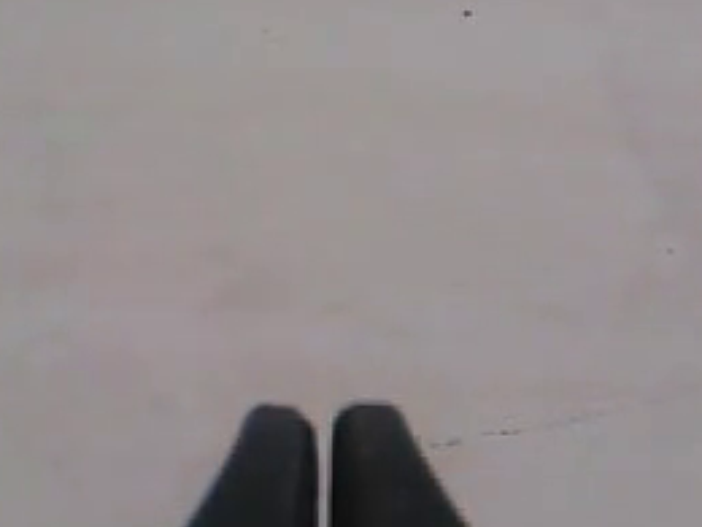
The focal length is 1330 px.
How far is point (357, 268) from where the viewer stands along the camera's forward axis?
1.310ft

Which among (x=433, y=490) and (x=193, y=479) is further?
(x=193, y=479)

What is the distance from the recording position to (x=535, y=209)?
16.75 inches

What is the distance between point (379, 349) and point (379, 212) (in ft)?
0.207

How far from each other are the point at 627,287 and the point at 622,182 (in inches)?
2.12

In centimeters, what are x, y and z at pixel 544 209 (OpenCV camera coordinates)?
(6.2, -1.7, 42.6)

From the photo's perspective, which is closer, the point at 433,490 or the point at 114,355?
the point at 433,490

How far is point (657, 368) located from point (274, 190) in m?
0.133

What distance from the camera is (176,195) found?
423 millimetres

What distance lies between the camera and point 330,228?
41.4 cm

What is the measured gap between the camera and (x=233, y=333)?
37.4 centimetres

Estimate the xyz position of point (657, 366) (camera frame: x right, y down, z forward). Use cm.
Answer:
(8.4, 2.8, 37.2)

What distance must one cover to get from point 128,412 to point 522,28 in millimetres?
246

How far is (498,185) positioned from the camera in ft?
1.427

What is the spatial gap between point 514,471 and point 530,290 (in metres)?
0.071

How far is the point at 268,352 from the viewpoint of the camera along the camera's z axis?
369 mm

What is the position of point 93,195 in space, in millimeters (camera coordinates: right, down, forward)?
(-82, -22, 422)

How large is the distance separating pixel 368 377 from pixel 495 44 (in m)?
0.191

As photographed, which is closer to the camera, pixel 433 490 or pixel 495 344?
pixel 433 490

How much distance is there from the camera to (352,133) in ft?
1.494

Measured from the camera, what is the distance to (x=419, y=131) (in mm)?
459
